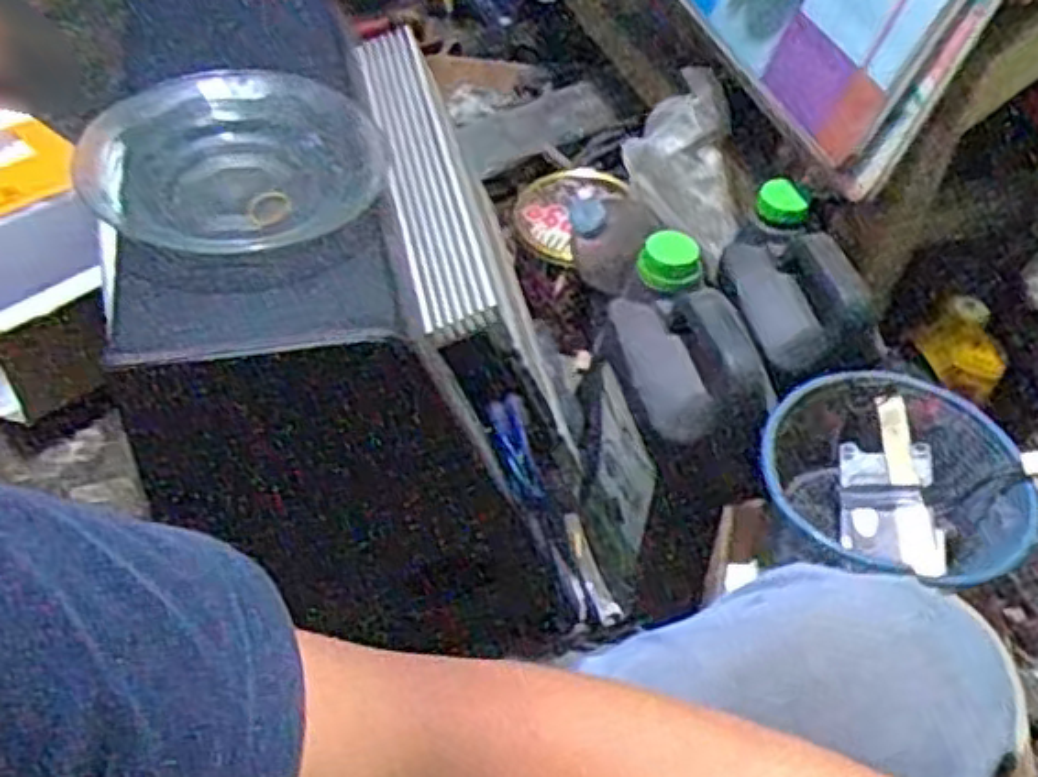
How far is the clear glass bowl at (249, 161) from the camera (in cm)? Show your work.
Endpoints: (72, 161), (388, 161)
Real size: about 24.5 cm
Size in pixels = 388 - 72 = 316 px
Focal length: about 1060 px
Distance = focal length * real size / size in pixels = 1060 * 24.5 / 316 = 82.2 cm
